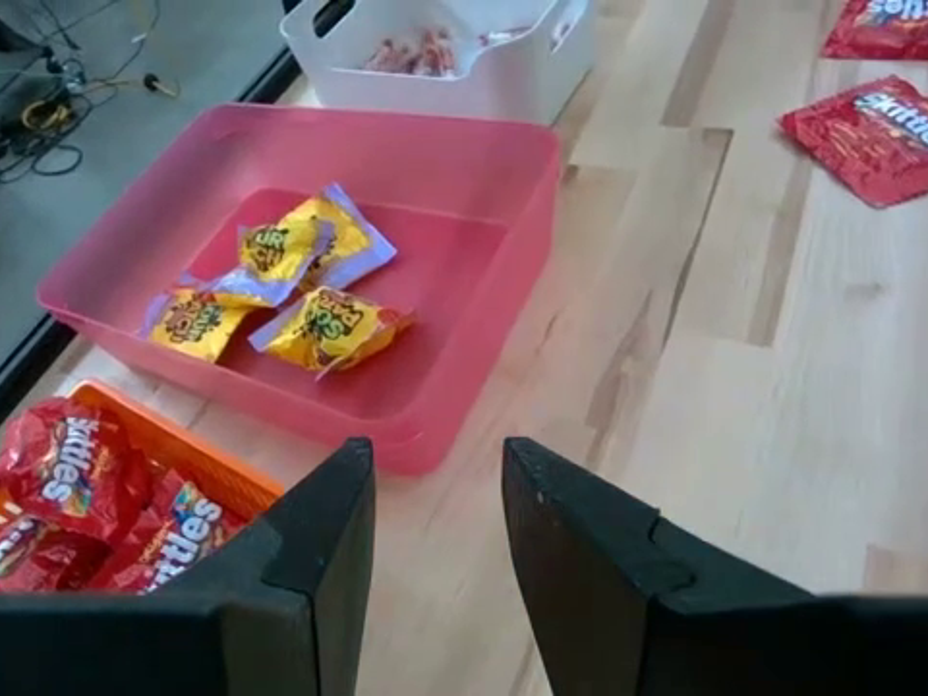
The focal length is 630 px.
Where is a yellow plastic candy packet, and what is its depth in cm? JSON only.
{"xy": [335, 327], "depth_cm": 32.1}
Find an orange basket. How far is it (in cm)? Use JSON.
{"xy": [246, 492], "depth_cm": 26.9}
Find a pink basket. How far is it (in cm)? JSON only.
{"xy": [447, 180], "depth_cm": 37.4}
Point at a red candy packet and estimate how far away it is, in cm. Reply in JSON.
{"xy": [70, 470], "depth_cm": 26.6}
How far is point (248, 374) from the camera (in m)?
0.366
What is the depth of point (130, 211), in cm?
40.1
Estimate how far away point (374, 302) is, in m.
0.369
